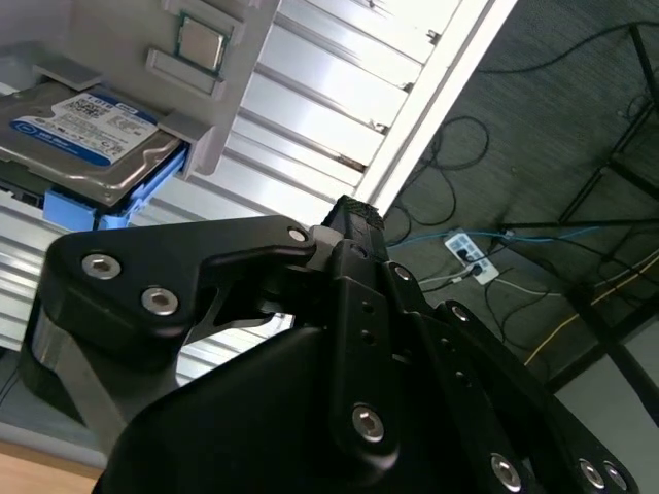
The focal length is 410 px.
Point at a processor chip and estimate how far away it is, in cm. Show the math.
Pixel: (200, 41)
Endpoints: (179, 34), (222, 55)
Apparent size = sqrt((222 - 179)**2 + (55 - 34)**2) = 48 px
Actual size ~ 3.5 cm
Depth = focal length * actual size / apparent size = 410 * 3.5 / 48 = 29.9 cm
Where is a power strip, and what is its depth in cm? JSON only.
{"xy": [460, 246], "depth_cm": 136.1}
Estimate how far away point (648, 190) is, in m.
1.043
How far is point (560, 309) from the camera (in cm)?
150.2
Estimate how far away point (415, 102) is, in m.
0.338
